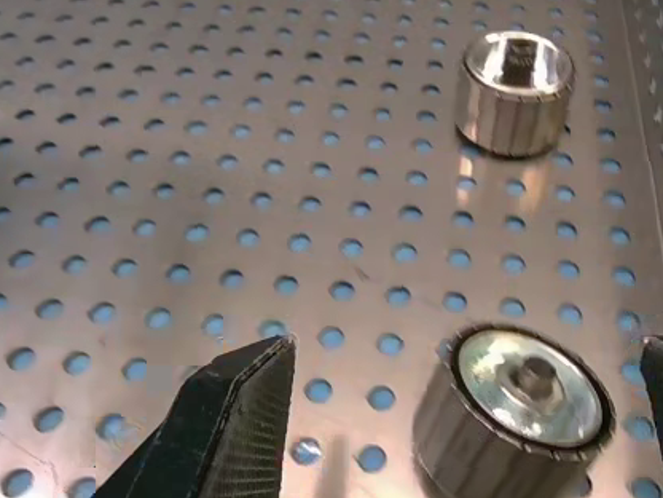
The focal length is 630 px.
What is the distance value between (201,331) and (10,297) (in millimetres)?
52

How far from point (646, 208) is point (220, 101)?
5.56 inches

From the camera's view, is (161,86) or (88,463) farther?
(161,86)

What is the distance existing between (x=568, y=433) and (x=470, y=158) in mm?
106

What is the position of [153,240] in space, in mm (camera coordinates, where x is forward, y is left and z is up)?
(181, 49, 2)

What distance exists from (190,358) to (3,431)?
1.71 inches

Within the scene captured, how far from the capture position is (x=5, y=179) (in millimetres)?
200

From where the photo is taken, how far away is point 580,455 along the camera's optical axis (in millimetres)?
109

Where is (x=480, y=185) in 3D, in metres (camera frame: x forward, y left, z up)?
(0.189, -0.045, 0.019)

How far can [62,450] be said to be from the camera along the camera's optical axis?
0.470ft

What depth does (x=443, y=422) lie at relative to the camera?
12.2cm

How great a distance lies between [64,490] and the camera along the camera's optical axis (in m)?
0.137

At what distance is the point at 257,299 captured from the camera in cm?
16.7

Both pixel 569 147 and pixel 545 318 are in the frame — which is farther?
pixel 569 147

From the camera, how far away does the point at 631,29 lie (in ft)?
0.754

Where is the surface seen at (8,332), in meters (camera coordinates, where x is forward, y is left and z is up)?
(0.164, 0.081, -0.021)

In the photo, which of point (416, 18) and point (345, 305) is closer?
point (345, 305)

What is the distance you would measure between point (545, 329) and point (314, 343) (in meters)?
0.059

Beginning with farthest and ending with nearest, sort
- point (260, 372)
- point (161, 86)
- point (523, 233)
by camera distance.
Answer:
point (161, 86), point (523, 233), point (260, 372)

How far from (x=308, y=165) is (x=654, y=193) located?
105mm

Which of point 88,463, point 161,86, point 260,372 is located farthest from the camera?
point 161,86

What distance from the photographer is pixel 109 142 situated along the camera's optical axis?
20.8 cm

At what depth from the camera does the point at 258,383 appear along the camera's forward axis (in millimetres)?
86
